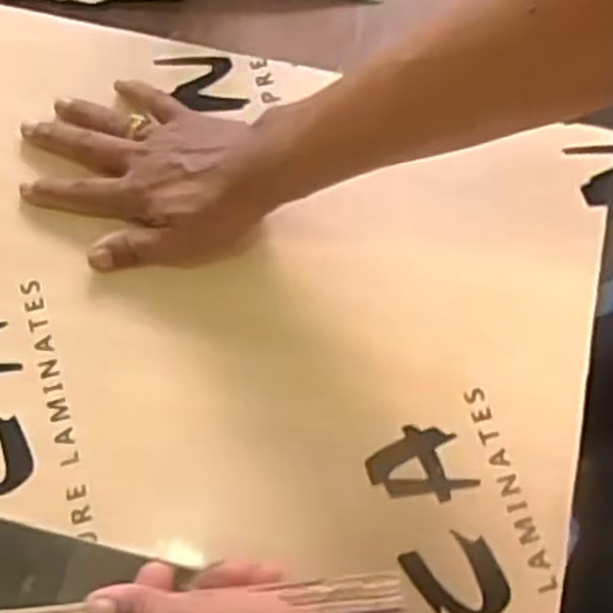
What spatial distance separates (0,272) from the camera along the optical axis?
0.55 meters

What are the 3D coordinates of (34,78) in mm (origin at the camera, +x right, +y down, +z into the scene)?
(-200, -168, 610)

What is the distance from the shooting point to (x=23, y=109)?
1.965ft

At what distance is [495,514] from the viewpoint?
52.6cm

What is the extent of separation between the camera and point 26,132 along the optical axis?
57.6cm

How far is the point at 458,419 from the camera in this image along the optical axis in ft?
1.79

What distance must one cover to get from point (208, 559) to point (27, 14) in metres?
0.43

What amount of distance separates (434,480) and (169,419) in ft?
0.56

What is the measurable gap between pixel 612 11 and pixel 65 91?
0.37m

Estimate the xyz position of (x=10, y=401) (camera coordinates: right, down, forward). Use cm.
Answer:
(-18.9, 6.1, 51.6)

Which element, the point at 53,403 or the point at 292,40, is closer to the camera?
the point at 53,403

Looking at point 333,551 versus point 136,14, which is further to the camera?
point 136,14

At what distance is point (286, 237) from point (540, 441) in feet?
0.69

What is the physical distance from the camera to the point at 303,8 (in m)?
0.67

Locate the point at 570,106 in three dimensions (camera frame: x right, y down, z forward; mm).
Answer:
(125, -95, 433)

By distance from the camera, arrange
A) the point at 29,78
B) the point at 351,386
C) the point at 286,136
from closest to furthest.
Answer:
the point at 286,136
the point at 351,386
the point at 29,78

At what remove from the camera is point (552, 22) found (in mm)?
402

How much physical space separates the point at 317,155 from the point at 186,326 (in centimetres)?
14.5

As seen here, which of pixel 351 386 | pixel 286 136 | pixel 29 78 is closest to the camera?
pixel 286 136

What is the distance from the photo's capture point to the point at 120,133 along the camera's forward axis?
0.58 m

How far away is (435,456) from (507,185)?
20.7cm

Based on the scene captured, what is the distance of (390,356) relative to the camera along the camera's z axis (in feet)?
1.84

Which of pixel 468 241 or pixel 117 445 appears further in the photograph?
pixel 468 241
